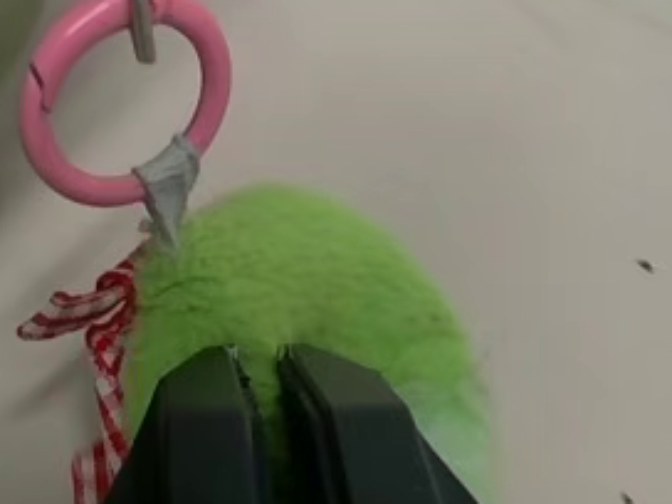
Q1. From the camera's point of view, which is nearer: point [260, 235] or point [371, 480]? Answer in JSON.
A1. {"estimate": "point [371, 480]"}

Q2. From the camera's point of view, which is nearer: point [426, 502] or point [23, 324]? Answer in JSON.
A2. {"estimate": "point [426, 502]"}

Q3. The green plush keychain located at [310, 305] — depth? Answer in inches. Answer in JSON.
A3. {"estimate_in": 4.3}

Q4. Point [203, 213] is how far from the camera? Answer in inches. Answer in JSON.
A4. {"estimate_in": 4.5}

